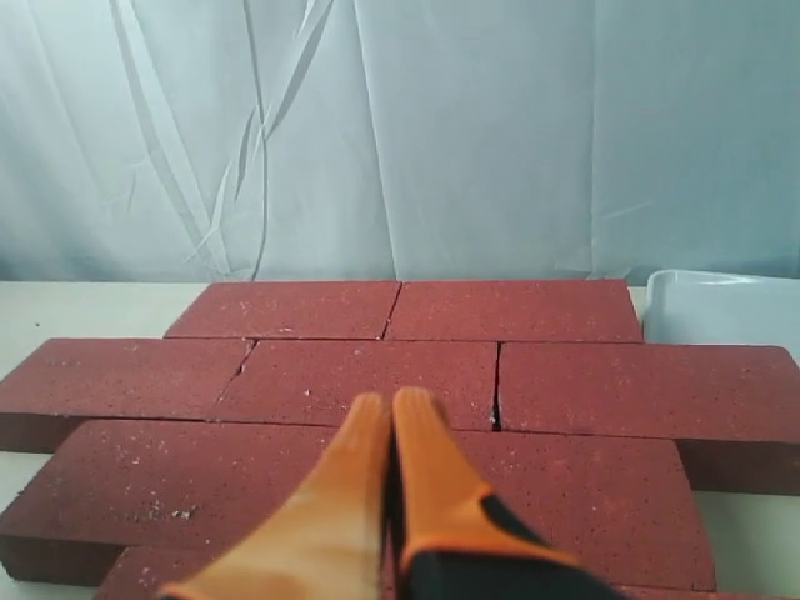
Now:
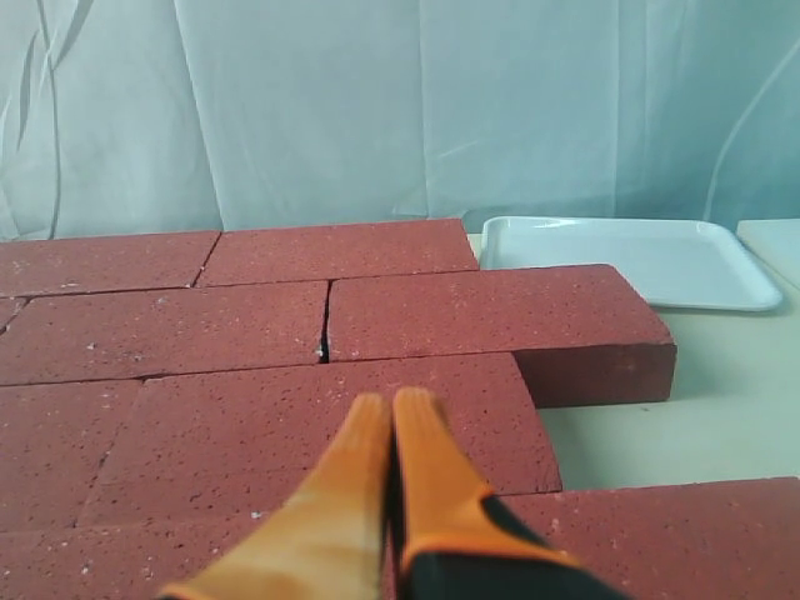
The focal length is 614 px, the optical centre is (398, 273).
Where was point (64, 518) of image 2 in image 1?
hidden
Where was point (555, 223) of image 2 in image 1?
[726, 281]
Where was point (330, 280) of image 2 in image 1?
[499, 342]
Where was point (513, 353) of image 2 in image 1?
[675, 441]
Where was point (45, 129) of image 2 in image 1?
[261, 184]
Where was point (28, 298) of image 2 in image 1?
[255, 340]
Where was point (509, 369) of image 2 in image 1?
[671, 458]
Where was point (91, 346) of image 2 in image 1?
[308, 392]
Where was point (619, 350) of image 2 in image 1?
[785, 448]
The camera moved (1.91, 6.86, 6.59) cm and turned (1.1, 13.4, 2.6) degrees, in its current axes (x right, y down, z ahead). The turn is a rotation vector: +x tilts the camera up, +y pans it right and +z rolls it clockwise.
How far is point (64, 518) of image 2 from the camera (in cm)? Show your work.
Match in image 1: hidden, so can't triangulate
Depth ≈ 30.0 cm
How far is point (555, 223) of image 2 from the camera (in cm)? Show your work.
Match in image 1: (726, 281)
Lens distortion: small
Without the rotation = (726, 281) rotated by (-1.1, -13.4, -2.6) degrees = (560, 281)
Shift in y = 281 − 223 = 58 px
Pixels from centre = 281 − 273 = 8 px
Depth = (focal length × move down − pixels from centre × move ahead) / shift = (614 × 6.86 − 8 × 6.59) / 58 = (4212.04 − 52.72) / 58 = 4159.32 / 58 = 71.7 cm
